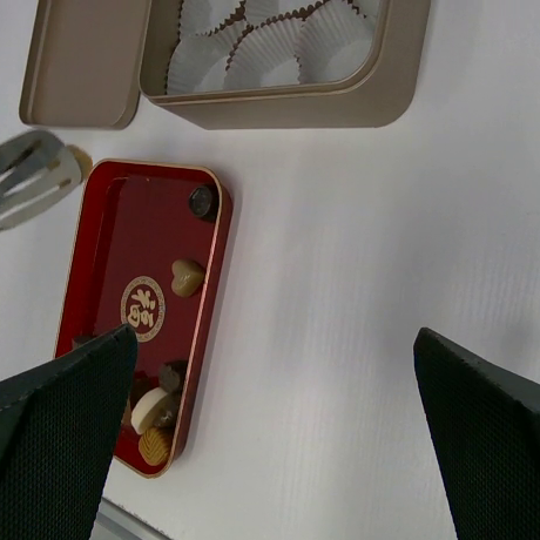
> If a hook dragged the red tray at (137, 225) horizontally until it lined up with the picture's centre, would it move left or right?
Right.
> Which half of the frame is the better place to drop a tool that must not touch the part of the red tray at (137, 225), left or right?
Right.
